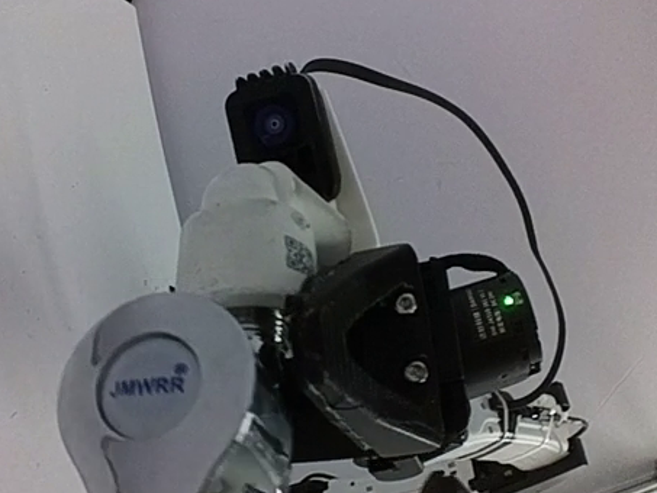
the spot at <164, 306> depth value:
8.0 centimetres.
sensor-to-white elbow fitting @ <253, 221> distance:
11.6 centimetres.
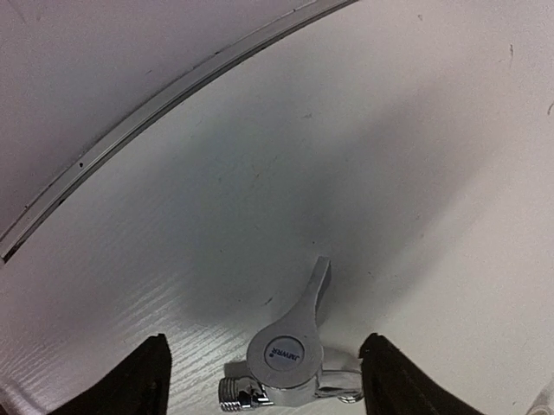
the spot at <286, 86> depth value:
15.7 centimetres.
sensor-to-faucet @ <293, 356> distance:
9.7 centimetres.
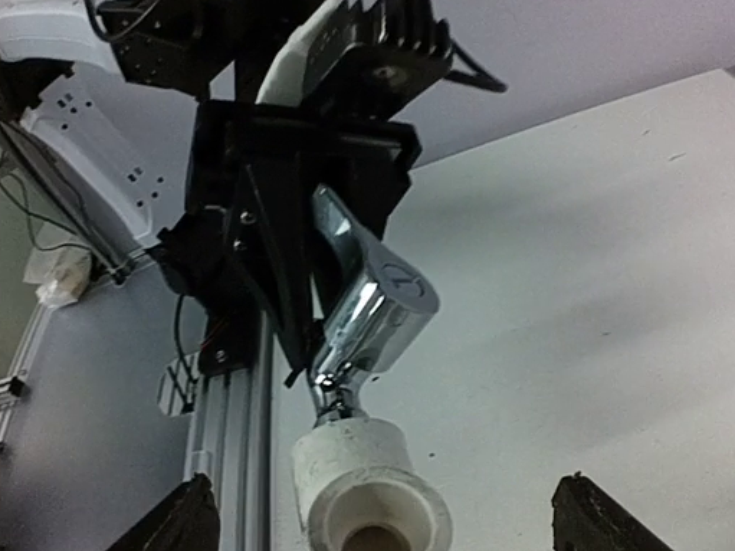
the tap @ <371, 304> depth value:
15.1 centimetres.
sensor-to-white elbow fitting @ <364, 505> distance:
11.7 centimetres.
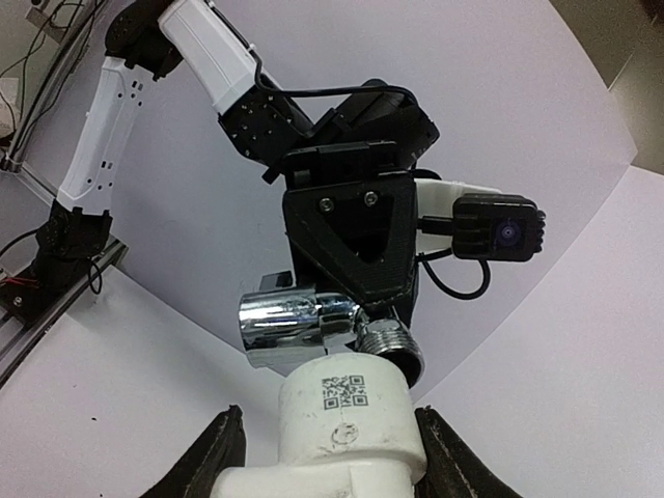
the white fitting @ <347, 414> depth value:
7.4 centimetres.
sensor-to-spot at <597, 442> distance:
41.9 centimetres.
